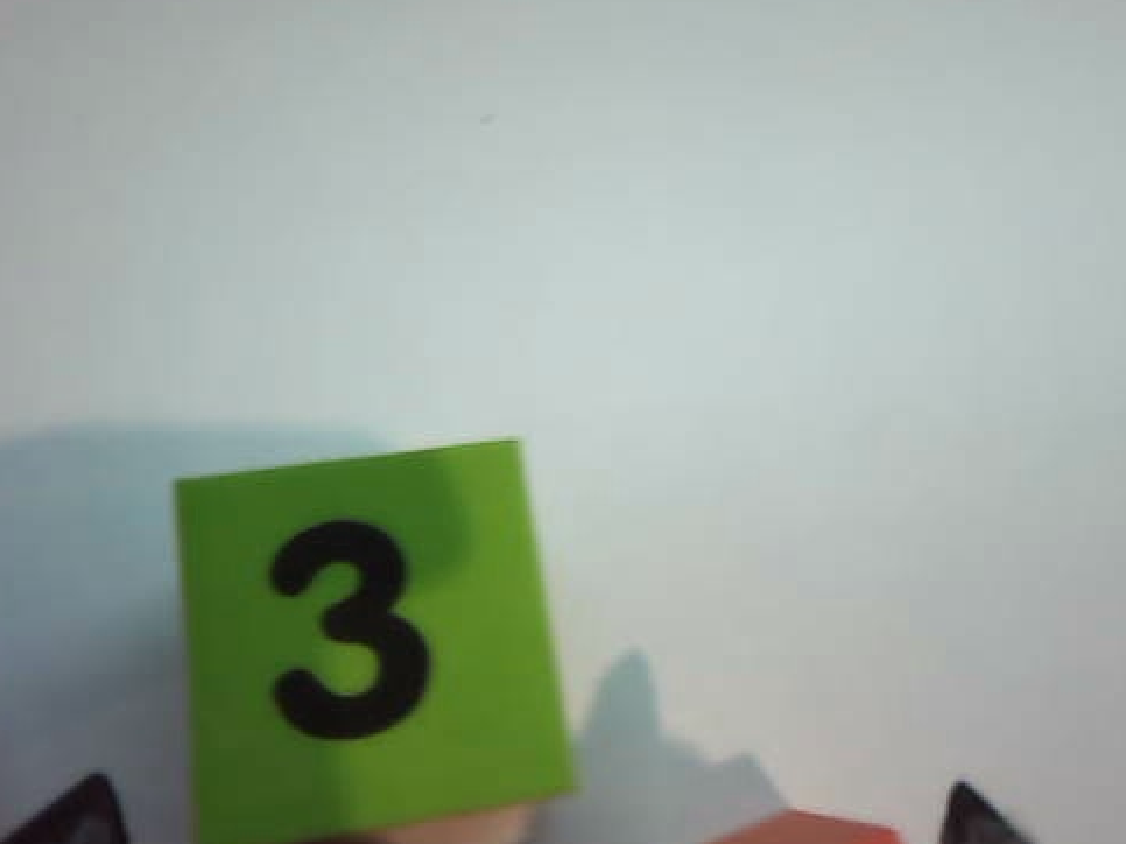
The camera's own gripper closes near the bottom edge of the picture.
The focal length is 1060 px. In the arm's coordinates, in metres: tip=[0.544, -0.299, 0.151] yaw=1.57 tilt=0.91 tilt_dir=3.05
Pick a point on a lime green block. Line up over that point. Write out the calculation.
Lime green block: at (374, 686)
Going straight down, the gripper lands at: (505, 832)
Error right in the picture ≈ -0.020 m
Error up in the picture ≈ 0.017 m
Picture right, in the arm's axes = (cos(yaw), sin(yaw)) = (cos(1.57), sin(1.57)) = (0.001, 1.000)
Picture up, in the arm's axes = (-sin(yaw), cos(yaw)) = (-1.000, 0.001)
Move = error right · picture right + error up · picture up = -0.020 · (0.001, 1.000) + 0.017 · (-1.000, 0.001) = (-0.017, -0.020) m
Goal = tip + move = (0.544, -0.299) + (-0.017, -0.020) = (0.527, -0.319) m
Length of the move = √((-0.017)² + (-0.020)²) = 0.026 m
Lined up already (within 0.02 m)? 0.026 ≥ 0.02, so no
